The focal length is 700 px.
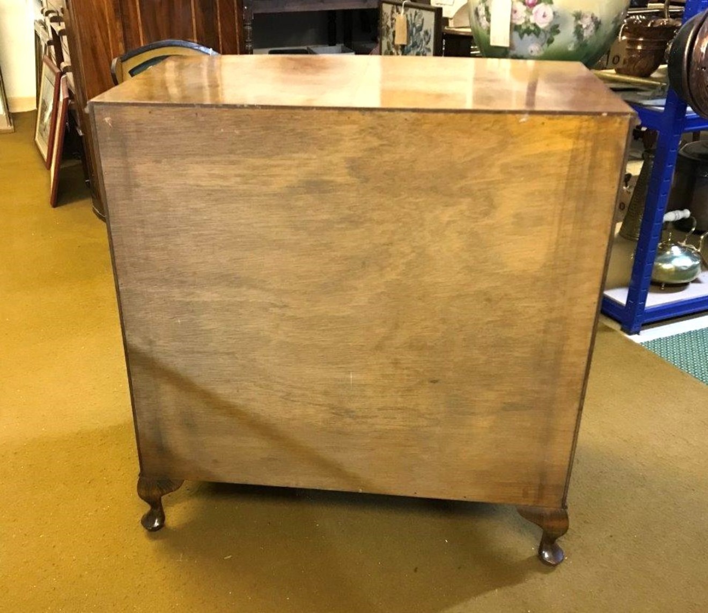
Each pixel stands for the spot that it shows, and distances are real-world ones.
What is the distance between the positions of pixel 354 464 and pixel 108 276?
1.33 meters

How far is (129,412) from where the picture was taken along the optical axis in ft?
5.17

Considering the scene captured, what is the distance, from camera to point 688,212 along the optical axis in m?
2.08

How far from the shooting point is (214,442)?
1.17 metres

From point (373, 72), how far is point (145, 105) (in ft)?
1.29

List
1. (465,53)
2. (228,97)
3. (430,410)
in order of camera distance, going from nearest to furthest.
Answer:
(228,97) → (430,410) → (465,53)

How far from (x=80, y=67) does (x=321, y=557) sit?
72.7 inches

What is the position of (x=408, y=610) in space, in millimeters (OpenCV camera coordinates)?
(87, 483, 1118)

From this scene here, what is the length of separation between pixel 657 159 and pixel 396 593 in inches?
46.8

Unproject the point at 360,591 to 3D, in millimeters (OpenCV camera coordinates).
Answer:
(10, 466, 1150)

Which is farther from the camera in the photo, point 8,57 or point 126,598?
point 8,57

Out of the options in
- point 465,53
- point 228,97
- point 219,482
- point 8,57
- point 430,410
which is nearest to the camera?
point 228,97

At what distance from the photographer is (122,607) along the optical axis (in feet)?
3.65

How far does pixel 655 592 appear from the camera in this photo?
3.78ft

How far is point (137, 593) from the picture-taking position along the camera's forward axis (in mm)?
1137

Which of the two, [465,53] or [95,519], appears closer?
[95,519]

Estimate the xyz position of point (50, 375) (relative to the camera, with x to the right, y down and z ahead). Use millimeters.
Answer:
(-736, 167, 1703)

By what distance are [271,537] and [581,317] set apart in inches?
26.2

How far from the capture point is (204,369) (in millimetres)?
1094

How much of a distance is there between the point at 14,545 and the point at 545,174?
42.2 inches

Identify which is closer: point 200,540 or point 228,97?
point 228,97

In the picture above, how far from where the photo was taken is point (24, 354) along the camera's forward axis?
1.79 metres

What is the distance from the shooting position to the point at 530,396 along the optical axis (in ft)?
3.51
